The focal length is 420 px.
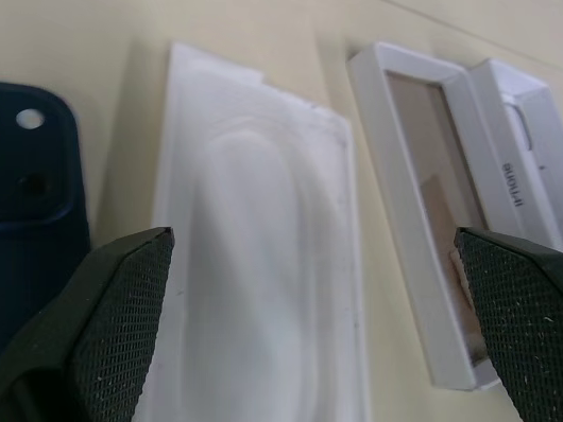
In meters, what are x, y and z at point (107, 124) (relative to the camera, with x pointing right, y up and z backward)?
(-0.060, 0.030, -0.143)

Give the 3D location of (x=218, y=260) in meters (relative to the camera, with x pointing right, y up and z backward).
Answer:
(-0.023, -0.018, -0.150)

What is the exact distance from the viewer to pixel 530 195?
0.27m

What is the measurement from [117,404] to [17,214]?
0.07m

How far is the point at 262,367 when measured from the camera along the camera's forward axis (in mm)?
147

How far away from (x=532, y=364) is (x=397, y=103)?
19.9 cm

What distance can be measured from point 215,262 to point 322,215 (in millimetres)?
58

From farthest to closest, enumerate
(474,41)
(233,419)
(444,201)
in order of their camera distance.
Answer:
(474,41)
(444,201)
(233,419)

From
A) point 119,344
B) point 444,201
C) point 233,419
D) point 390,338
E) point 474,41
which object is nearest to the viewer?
point 119,344

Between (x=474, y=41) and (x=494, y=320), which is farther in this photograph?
(x=474, y=41)

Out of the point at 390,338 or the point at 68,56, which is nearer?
the point at 68,56

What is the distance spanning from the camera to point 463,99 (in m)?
0.28

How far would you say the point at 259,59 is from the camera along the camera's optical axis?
0.20 metres

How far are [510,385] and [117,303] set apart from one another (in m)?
0.07

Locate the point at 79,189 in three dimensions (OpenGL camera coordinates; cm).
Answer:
(-6.0, 0.6, -12.2)

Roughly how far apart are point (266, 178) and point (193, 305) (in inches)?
2.42

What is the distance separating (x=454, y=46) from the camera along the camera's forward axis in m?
0.32

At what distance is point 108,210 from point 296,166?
84mm

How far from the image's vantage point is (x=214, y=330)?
14.1cm

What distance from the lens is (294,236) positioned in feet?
0.57

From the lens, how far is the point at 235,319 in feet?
0.48

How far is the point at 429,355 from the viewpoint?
0.20m

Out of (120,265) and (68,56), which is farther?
(68,56)
